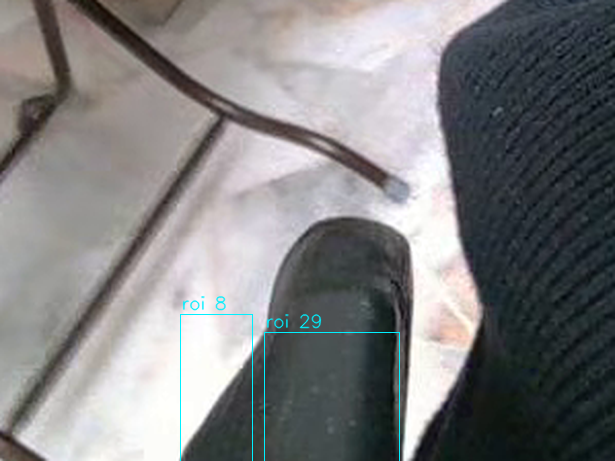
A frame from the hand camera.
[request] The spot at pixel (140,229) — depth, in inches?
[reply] 35.7
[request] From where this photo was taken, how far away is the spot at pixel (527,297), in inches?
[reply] 2.5
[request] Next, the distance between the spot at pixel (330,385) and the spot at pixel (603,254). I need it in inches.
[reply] 0.9
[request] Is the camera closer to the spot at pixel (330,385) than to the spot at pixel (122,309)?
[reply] yep
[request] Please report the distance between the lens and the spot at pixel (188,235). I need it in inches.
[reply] 41.1
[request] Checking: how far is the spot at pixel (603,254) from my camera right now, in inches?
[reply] 2.4
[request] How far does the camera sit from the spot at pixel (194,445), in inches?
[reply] 2.6
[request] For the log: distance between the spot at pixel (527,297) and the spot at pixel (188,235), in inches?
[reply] 39.1
